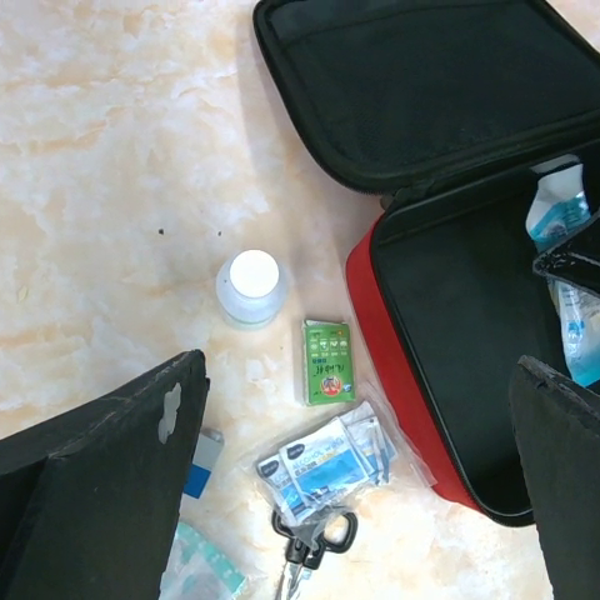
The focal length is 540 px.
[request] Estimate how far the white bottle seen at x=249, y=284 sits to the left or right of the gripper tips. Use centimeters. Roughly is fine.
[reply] That's 6cm left.
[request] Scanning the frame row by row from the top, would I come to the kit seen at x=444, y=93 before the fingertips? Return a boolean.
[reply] True.
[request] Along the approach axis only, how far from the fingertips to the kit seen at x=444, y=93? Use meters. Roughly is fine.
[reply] That'd be 0.29m.
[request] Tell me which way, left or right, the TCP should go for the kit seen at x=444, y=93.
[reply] Confirmed: right.
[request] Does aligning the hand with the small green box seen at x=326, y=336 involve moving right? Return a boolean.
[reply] False
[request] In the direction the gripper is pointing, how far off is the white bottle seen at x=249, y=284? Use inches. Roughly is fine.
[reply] About 5in, forward only.
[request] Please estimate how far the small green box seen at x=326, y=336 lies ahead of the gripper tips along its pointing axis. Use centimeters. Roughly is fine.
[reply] Around 16cm forward.
